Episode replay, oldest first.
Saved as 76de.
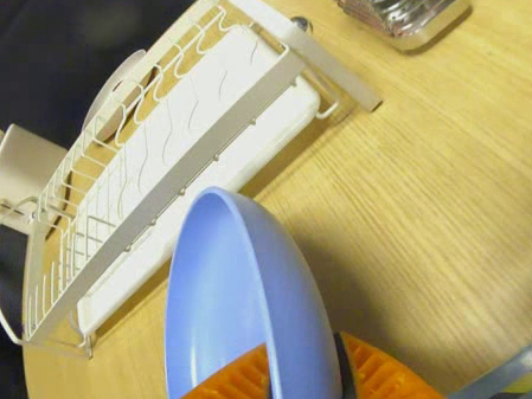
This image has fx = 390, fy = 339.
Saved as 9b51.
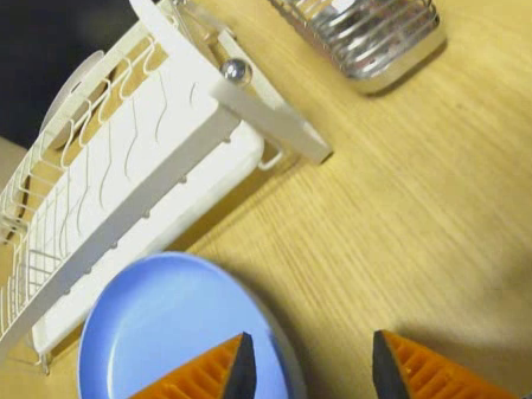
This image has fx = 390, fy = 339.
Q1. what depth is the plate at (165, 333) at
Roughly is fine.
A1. I'd estimate 9 inches.

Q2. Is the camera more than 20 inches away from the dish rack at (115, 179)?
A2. No.

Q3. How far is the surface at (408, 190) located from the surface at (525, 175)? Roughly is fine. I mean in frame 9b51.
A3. Close to 2 inches.

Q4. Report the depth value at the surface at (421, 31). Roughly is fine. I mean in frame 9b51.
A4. I'd say 7 inches.

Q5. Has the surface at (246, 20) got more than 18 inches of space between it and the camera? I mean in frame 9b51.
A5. No.

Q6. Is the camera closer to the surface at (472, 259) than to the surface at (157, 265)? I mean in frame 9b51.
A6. Yes.

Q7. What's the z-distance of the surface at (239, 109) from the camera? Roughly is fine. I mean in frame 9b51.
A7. 6 inches or so.

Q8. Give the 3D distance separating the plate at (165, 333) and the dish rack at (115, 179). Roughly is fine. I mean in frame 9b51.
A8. Just about 8 inches.

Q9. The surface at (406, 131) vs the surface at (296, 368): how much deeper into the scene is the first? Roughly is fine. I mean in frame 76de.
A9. 4 inches, approximately.

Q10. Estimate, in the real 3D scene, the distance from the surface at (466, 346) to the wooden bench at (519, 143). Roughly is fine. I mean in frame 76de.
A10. Roughly 4 inches.

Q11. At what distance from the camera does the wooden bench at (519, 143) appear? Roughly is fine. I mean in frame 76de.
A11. The depth is 6 inches.

